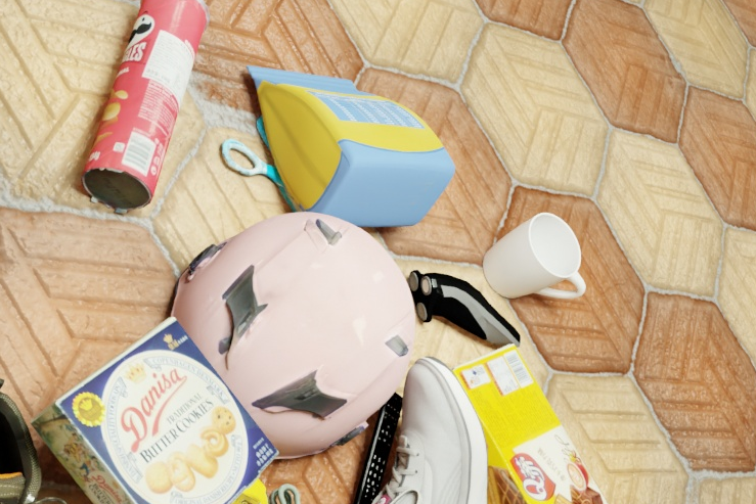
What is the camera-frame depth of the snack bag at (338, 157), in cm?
101.5
